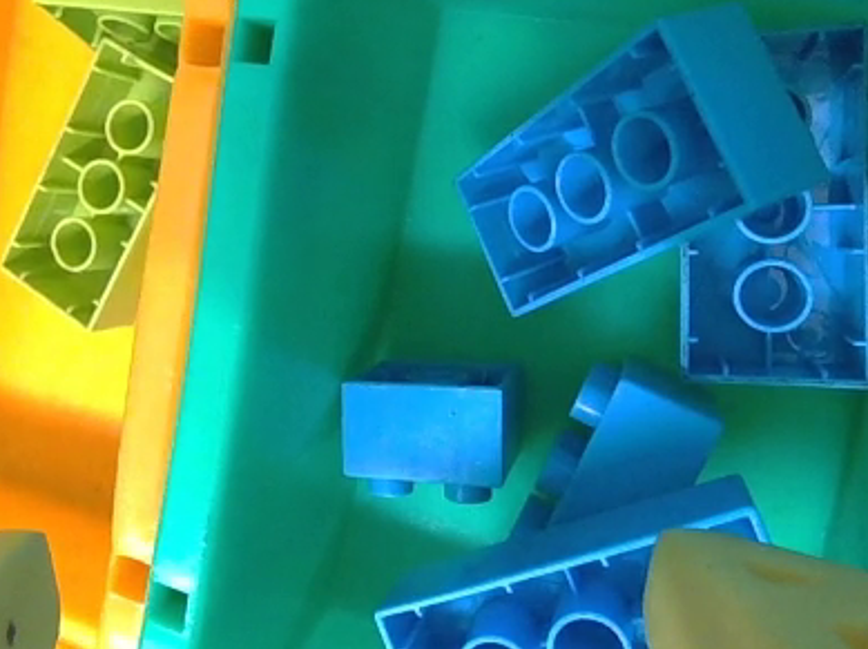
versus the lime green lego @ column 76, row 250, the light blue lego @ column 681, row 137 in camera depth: closer
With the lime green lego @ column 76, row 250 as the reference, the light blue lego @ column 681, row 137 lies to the right in the picture.
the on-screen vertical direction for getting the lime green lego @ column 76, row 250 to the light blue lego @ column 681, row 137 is up
